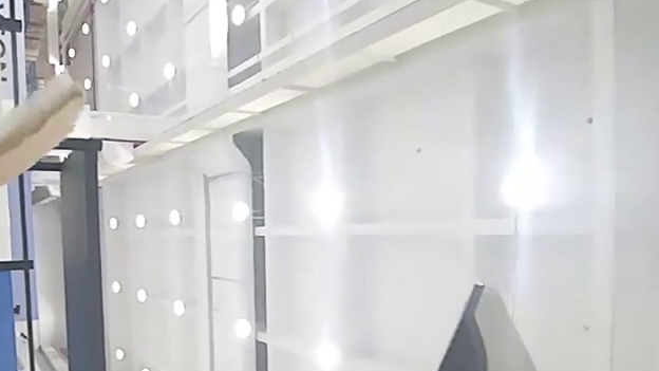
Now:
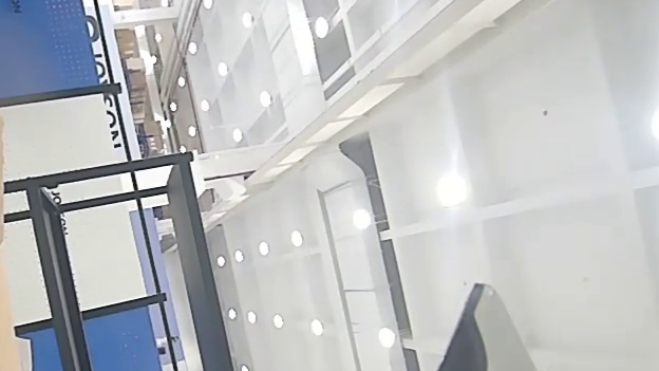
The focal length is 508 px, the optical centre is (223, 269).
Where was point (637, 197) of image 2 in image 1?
[477, 242]
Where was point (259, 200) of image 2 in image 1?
[144, 171]
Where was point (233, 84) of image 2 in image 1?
[140, 46]
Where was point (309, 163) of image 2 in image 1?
[201, 146]
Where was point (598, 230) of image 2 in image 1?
[442, 266]
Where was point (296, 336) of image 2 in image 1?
[156, 313]
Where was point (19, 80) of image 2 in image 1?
out of view
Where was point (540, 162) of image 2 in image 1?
[407, 195]
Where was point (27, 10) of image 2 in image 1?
out of view
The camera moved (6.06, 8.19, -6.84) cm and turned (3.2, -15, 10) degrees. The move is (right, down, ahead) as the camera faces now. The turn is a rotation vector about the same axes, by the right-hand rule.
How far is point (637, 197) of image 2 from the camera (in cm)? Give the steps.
Match in image 1: (477, 242)
Lens distortion: too large to triangulate
Depth by eye ≈ 395.0 cm
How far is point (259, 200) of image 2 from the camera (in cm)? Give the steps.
Match in image 1: (144, 171)
Lens distortion: small
Corrected for the turn = (144, 171) rotated by (-3.2, 15, -10) degrees = (264, 204)
Shift in x = 264 − 259 = 5 px, too small to triangulate
Depth by eye ≈ 657.4 cm
